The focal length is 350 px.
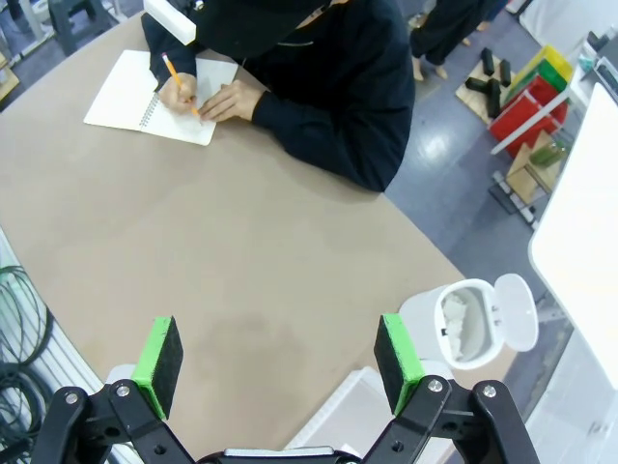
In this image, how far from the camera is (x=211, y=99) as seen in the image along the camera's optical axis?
0.59 metres

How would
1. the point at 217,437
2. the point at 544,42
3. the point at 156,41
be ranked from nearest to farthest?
the point at 217,437 < the point at 156,41 < the point at 544,42

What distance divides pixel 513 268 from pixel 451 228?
0.46m

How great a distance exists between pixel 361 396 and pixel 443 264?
293mm

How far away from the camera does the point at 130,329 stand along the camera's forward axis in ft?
1.67

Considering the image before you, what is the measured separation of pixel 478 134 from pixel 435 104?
1.071ft

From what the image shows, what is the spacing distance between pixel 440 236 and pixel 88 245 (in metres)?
1.56

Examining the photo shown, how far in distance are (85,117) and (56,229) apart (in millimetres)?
241

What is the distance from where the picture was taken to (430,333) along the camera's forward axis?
486mm

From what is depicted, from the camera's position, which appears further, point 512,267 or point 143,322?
point 512,267

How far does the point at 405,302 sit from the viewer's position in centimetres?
60.1

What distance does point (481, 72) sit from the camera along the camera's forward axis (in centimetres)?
211.0

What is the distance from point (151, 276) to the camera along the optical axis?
1.770 feet

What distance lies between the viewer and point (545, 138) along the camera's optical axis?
159.3 centimetres

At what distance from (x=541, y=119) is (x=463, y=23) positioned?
0.68 m

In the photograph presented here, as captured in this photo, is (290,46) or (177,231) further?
(290,46)

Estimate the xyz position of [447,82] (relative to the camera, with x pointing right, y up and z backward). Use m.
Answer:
(0.903, 1.035, -2.020)

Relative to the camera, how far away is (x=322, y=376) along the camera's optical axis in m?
0.55

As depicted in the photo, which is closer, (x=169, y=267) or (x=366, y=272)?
(x=169, y=267)

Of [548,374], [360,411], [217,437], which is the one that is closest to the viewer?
[217,437]

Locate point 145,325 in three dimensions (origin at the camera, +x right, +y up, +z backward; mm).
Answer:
(-266, -137, -517)

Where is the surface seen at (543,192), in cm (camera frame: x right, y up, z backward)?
(128.2, 26.4, -162.0)

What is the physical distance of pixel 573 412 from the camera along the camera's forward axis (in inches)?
47.95
